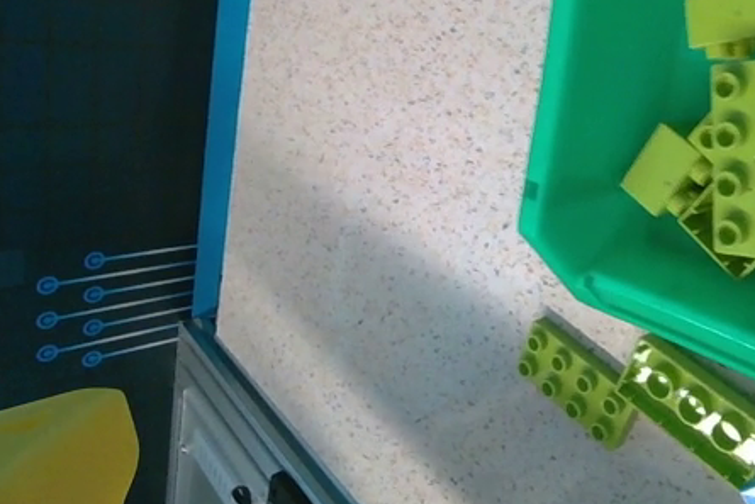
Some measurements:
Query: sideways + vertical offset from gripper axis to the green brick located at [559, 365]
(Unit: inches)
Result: Right 2.0 in and down 6.1 in
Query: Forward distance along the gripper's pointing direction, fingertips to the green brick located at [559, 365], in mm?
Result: 181 mm
